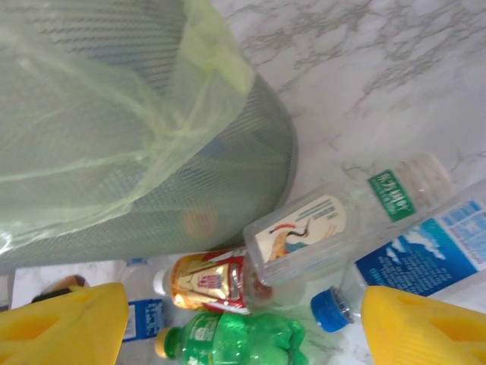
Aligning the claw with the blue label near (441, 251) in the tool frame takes 0.13 m right and 0.05 m down.
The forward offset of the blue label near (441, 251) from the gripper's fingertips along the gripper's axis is 0.09 m.
